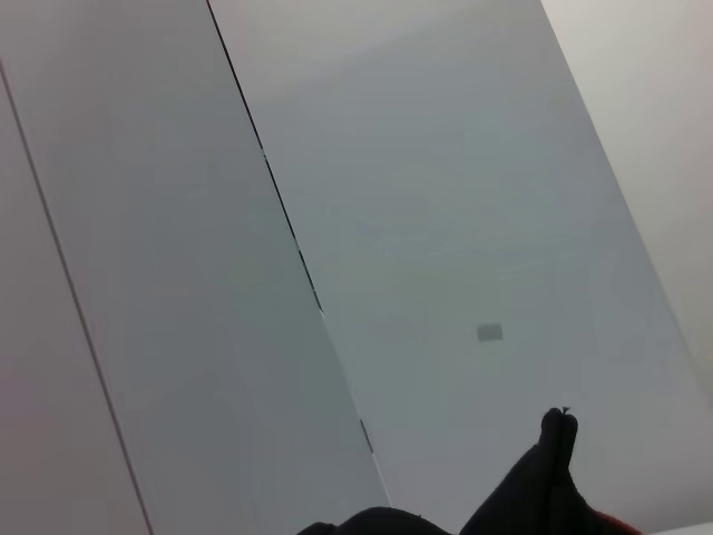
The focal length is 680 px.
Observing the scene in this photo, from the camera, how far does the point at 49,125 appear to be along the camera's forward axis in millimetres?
602

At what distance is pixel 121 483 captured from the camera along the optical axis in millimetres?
532

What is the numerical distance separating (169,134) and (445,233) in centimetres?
36.5

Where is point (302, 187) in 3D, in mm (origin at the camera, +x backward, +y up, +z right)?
(-948, 117, -65)

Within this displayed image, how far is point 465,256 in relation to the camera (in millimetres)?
882

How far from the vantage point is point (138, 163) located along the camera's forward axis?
69.7 centimetres

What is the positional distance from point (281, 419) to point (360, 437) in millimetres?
187

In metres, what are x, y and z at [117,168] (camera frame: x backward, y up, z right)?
(-0.664, 0.099, -0.225)

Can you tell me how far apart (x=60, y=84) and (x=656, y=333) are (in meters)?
0.70

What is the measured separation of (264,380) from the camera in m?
0.77

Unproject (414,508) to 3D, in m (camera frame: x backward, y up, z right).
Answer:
(-0.916, -0.319, 0.088)

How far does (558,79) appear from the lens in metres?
0.84

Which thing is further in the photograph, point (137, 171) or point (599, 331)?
point (599, 331)

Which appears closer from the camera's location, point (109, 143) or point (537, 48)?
point (109, 143)

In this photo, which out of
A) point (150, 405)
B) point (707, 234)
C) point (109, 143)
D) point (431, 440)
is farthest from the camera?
point (431, 440)

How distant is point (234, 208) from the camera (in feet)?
2.75

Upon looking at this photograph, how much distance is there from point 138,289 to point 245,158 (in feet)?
1.09

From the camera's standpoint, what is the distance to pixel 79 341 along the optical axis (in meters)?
0.54

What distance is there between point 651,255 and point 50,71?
68.1 centimetres

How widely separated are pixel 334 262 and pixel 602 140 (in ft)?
1.23

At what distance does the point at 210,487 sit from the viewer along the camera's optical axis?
2.041ft

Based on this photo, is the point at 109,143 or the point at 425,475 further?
the point at 425,475

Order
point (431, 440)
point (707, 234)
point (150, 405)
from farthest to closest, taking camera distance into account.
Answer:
point (431, 440) → point (707, 234) → point (150, 405)
